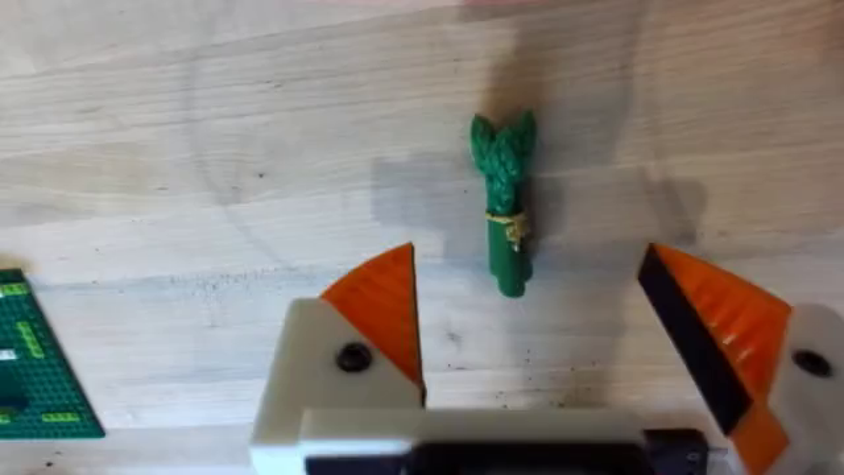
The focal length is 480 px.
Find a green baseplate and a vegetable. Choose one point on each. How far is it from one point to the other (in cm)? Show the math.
Green baseplate: at (27, 356), depth ≈ 37.0 cm
Vegetable: at (504, 198), depth ≈ 25.7 cm
Offset across the image ≈ 36.6 cm
Depth offset = 37.0 - 25.7 = 11.3 cm
Straight-line distance = √(offset across the image² + depth offset²) = √(36.6² + 11.3²) = 38.3 cm
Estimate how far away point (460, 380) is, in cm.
33.9
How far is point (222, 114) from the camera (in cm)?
27.9
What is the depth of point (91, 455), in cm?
42.2
